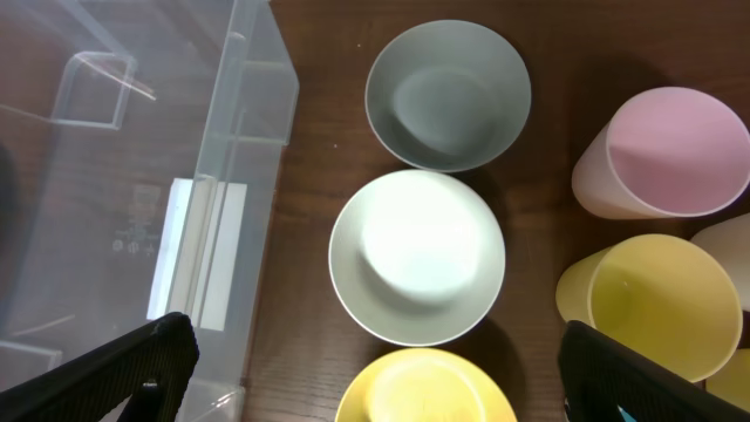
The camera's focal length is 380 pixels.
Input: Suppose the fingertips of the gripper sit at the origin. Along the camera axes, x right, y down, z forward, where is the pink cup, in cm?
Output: 20.8, -6.4, 17.4
